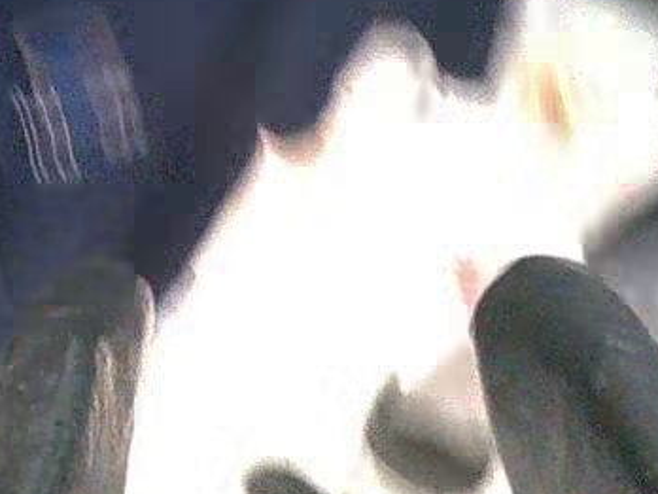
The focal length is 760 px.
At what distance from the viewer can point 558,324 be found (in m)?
0.084

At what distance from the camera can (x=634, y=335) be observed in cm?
7.9

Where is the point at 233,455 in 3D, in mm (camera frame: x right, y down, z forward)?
(-99, 216, 769)

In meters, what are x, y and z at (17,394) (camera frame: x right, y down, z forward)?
(-0.027, 0.013, 0.063)

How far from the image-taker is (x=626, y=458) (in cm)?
6.6

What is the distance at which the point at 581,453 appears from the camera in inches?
2.87

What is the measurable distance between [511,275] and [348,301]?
803 millimetres

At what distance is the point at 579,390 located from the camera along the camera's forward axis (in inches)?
2.95

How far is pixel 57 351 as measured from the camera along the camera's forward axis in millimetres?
68

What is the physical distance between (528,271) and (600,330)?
0.018 m

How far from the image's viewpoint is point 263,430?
792 millimetres

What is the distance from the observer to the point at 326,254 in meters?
0.916

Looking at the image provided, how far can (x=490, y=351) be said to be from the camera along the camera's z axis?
3.86 inches

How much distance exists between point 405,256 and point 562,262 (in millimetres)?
857

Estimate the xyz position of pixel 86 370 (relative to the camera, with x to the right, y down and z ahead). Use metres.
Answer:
(-0.022, 0.011, 0.067)
